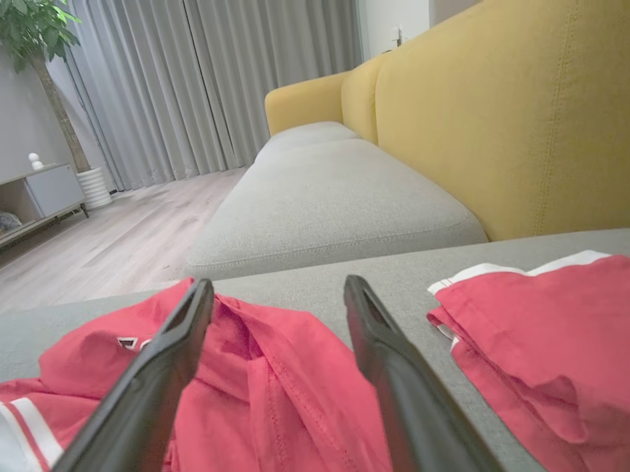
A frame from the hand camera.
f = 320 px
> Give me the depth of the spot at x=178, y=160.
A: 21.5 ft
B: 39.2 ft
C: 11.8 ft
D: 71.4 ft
C
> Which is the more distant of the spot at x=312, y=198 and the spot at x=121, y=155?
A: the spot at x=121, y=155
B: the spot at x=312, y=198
A
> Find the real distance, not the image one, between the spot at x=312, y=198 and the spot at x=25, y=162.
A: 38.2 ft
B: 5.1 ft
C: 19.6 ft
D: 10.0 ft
D
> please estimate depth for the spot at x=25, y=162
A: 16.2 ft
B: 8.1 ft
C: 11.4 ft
B
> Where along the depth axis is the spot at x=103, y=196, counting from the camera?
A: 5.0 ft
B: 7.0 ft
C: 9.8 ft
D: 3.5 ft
C
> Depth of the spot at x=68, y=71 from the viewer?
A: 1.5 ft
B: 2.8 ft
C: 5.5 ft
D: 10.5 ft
D
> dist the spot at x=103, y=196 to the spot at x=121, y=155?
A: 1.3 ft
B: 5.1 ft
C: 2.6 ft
C
